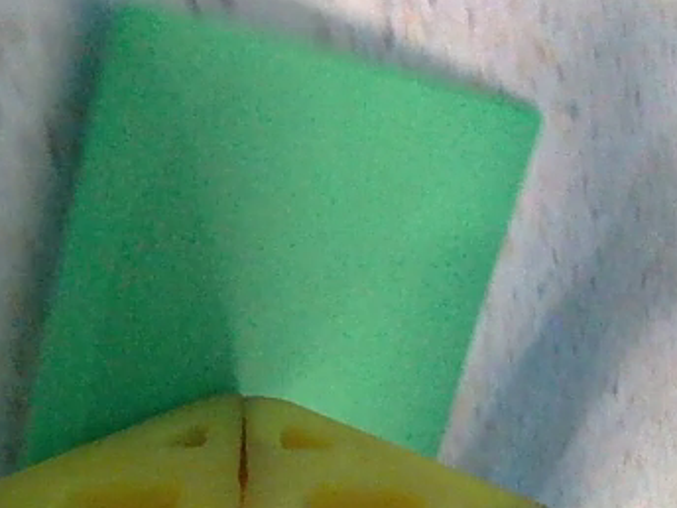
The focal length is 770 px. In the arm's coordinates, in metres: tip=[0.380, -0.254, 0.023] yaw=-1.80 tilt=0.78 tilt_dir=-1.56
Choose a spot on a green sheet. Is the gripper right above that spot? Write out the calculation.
Green sheet: pixel (292, 211)
Going straight down, the gripper lands at: (192, 404)
Offset right in the picture: about 0.009 m
Offset up in the picture: about 0.026 m
Picture right, in the arm's axes = (cos(yaw), sin(yaw)) = (cos(-1.80), sin(-1.80)) = (-0.227, -0.974)
Picture up, in the arm's axes = (-sin(yaw), cos(yaw)) = (0.974, -0.227)
Move = offset right * picture right + offset up * picture up = 0.009 * (-0.227, -0.974) + 0.026 * (0.974, -0.227) = (0.023, -0.015) m
Goal = tip + move = (0.380, -0.254) + (0.023, -0.015) = (0.403, -0.269) m
Length of the move = sqrt(0.023^2 + (-0.015)^2) = 0.027 m
Lined up (within 0.02 m)? 0.027 >= 0.02, so no
